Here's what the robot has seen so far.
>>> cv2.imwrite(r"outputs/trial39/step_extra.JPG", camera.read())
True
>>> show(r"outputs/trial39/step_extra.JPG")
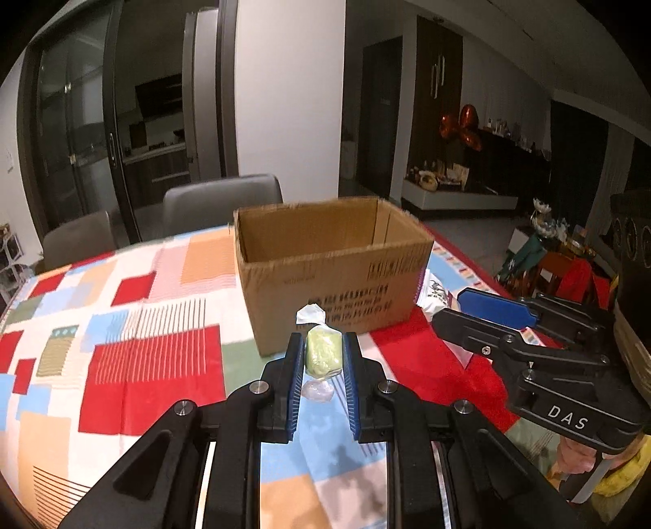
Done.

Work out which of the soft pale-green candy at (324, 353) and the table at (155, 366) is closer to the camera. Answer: Checking the soft pale-green candy at (324, 353) against the table at (155, 366), the one with less depth is the soft pale-green candy.
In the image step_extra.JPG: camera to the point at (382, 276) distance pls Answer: The point at (382, 276) lies at roughly 0.292 meters from the camera.
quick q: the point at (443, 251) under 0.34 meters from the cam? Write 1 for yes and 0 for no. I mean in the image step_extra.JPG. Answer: 0
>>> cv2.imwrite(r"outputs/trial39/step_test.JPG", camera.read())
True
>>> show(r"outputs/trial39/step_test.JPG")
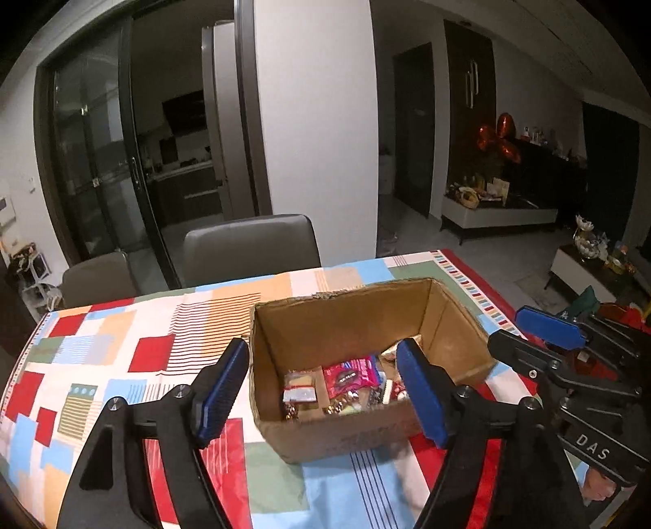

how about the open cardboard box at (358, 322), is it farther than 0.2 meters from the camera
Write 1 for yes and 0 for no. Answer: 1
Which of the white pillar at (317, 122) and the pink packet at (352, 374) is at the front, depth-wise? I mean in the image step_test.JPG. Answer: Comparing the white pillar at (317, 122) and the pink packet at (352, 374), the smaller distance from the camera belongs to the pink packet.
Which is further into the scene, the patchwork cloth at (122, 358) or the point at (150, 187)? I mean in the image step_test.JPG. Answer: Between the patchwork cloth at (122, 358) and the point at (150, 187), the object deeper in the scene is the point at (150, 187).
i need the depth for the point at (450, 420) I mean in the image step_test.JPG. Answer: The point at (450, 420) sits 0.061 meters from the camera.
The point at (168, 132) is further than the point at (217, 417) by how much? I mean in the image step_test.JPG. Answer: Behind the point at (217, 417), at a greater camera distance, sits the point at (168, 132), by 2.489 meters.
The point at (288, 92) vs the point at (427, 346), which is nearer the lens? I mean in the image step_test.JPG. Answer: Between the point at (427, 346) and the point at (288, 92), the nearer to the camera turns out to be the point at (427, 346).
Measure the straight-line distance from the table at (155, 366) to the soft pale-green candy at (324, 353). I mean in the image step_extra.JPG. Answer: Straight-line distance, the table at (155, 366) to the soft pale-green candy at (324, 353): 0.315 meters.
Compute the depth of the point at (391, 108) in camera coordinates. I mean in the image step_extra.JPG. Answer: Seen from the camera, the point at (391, 108) lies at a depth of 2.343 meters.
